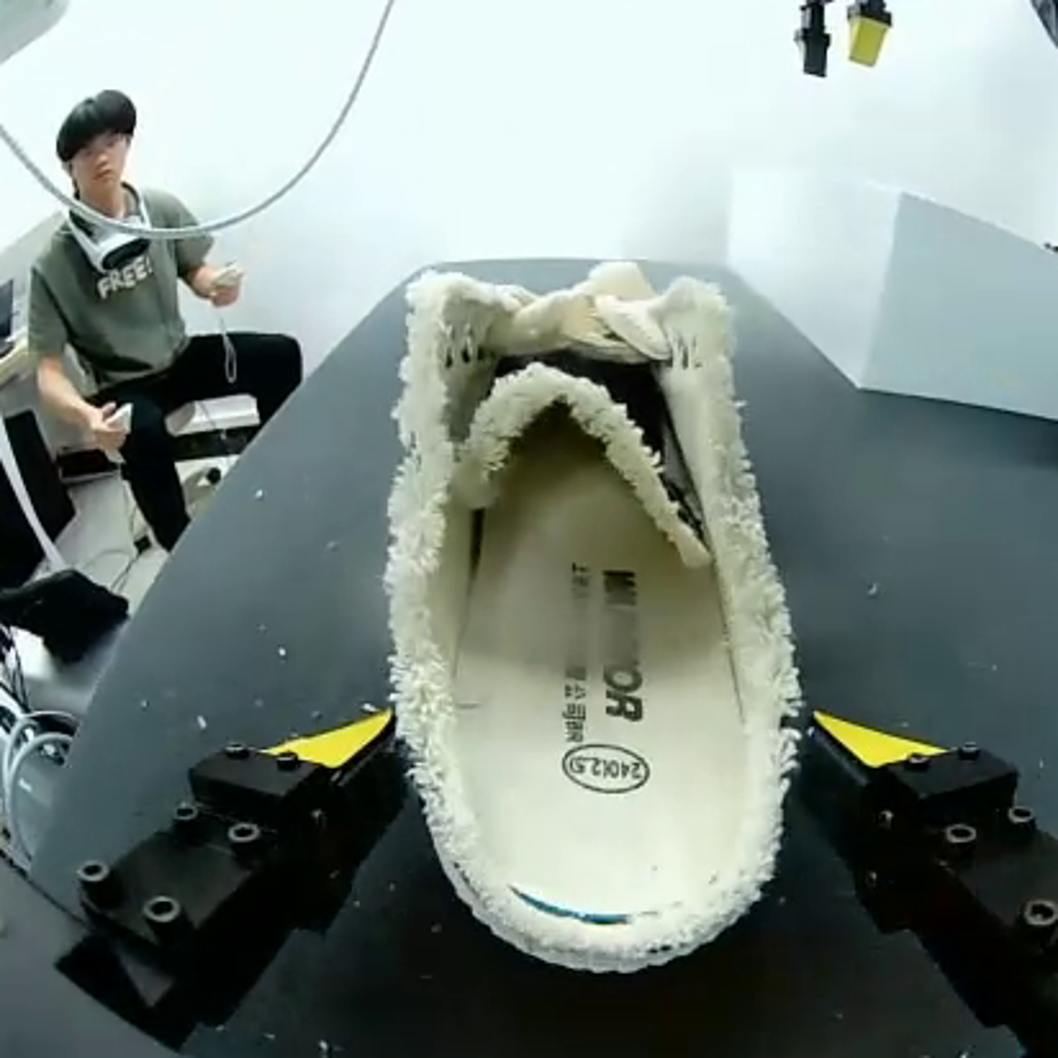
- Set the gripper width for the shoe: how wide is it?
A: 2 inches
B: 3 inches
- B
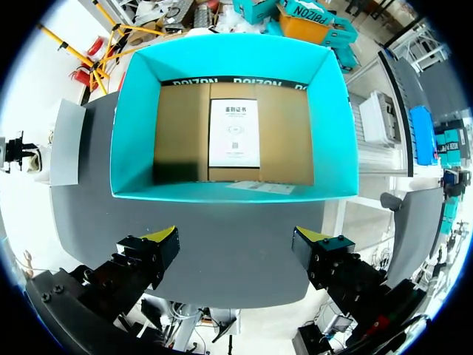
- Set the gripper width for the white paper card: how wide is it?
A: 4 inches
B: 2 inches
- A
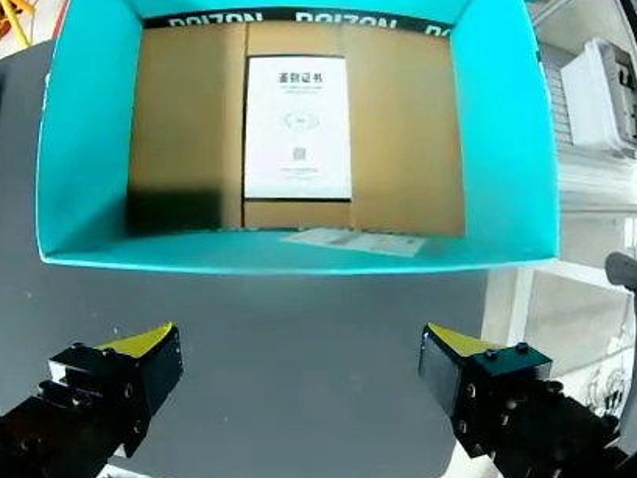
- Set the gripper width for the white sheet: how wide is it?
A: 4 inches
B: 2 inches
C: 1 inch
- A
